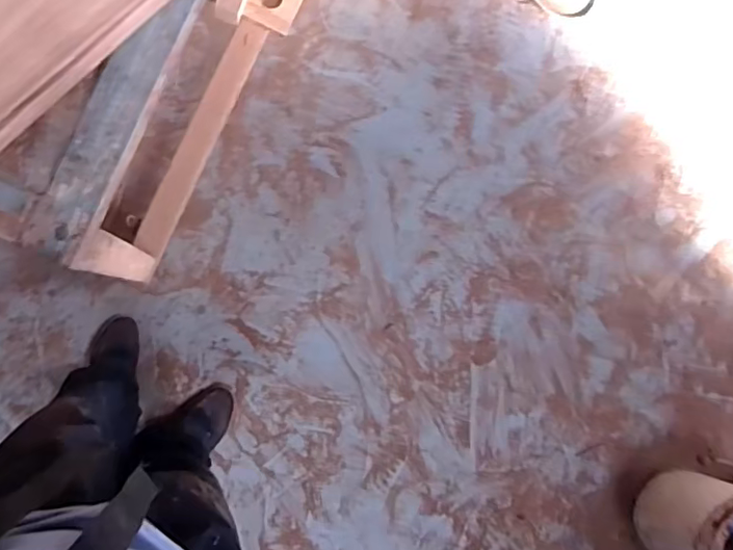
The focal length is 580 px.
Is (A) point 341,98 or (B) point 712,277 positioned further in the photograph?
(B) point 712,277

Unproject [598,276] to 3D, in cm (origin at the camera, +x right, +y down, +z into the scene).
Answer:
(52.4, 0.5, 147.0)

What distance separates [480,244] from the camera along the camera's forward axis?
1.391 m

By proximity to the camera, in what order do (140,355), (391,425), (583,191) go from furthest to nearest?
(583,191), (391,425), (140,355)

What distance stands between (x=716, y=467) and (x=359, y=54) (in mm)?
1255

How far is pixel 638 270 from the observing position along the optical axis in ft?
4.825

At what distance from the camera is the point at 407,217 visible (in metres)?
1.364

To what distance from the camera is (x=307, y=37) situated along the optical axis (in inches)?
51.49

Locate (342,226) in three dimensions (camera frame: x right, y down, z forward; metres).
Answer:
(-0.062, -0.110, 1.329)

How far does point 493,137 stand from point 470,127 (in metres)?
0.058

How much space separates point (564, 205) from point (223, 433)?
0.958m

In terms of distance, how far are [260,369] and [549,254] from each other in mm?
730

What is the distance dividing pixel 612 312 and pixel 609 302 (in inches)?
1.00

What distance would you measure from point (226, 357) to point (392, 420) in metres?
0.404

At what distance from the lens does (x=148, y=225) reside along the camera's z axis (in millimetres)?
1052

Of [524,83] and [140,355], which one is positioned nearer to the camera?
[140,355]

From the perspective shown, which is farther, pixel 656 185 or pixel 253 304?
pixel 656 185

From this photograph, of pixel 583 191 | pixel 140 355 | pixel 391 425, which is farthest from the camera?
pixel 583 191

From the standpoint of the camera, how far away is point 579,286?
1.459 m

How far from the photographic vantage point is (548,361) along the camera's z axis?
1.430 metres

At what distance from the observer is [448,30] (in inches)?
53.88

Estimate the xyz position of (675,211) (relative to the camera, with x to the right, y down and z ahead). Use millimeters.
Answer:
(673, -139, 1448)

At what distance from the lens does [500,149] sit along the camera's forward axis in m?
1.413
